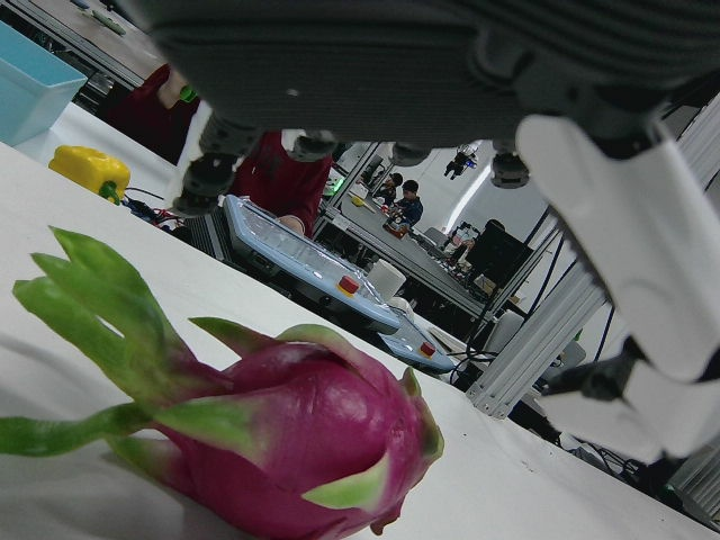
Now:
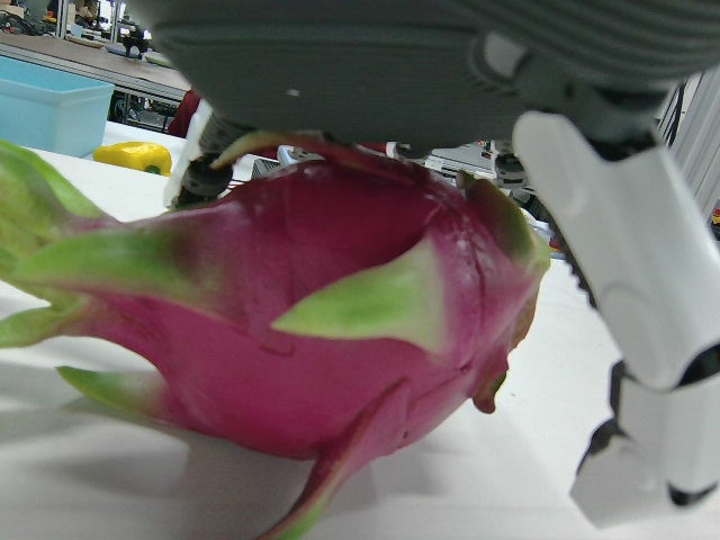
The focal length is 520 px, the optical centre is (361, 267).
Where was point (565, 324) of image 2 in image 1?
hidden
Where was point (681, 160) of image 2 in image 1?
[533, 332]
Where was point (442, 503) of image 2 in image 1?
out of view
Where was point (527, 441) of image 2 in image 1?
out of view
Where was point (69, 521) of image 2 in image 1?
out of view
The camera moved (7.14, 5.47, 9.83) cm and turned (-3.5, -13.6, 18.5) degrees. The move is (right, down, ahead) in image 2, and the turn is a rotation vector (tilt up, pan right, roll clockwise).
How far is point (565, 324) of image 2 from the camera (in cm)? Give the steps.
Match in image 1: hidden, so can't triangulate
Estimated depth ≈ 39.4 cm
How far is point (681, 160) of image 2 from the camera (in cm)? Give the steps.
Match in image 1: (533, 332)
Lens distortion: small
Corrected for the turn = (533, 332) rotated by (3.5, 13.6, -18.5) degrees = (690, 220)
Disparity in y = 220 − 160 = 60 px
Pixels from centre = 220 − 267 = -47 px
Depth = (focal length × move down − pixels from centre × move ahead) / disparity = (520 × 5.47 − (-47) × 9.83) / 60 = (2844.4 − (-462.01)) / 60 = 3306.41 / 60 = 55.1 cm
